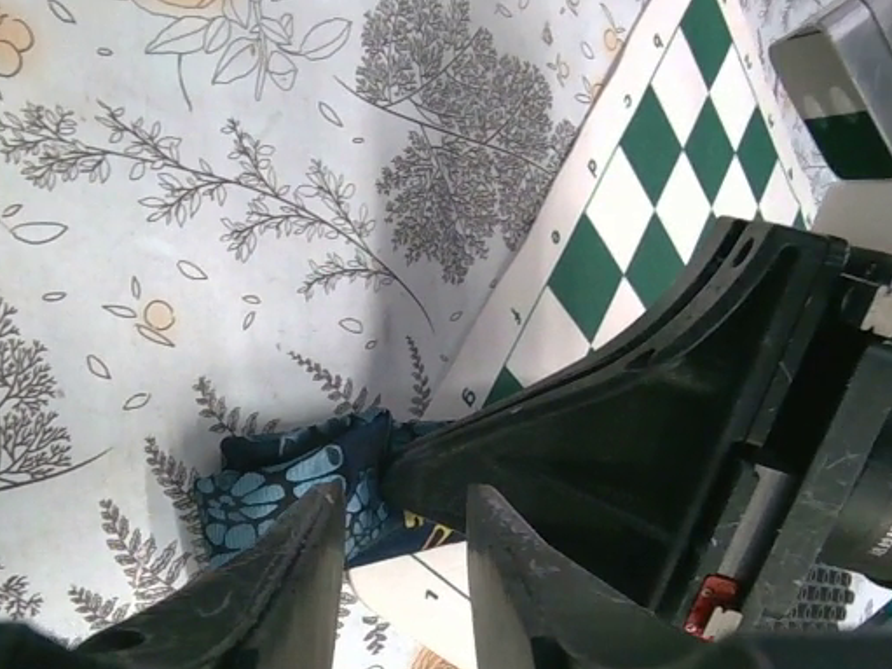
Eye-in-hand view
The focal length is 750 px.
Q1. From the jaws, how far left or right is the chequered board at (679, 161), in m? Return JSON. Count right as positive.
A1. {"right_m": 0.122}

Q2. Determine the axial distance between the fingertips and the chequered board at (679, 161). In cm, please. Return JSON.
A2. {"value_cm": 21.9}

